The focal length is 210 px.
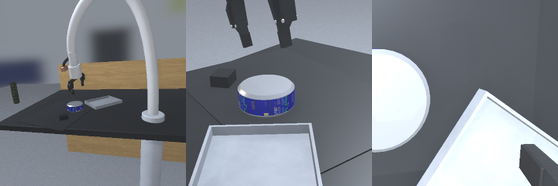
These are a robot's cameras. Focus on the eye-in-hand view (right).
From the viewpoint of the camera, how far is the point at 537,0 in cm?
24.0

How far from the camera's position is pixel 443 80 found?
0.700 feet

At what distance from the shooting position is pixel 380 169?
0.669 ft

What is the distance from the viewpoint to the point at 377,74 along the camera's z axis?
154 mm

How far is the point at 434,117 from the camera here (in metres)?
0.217
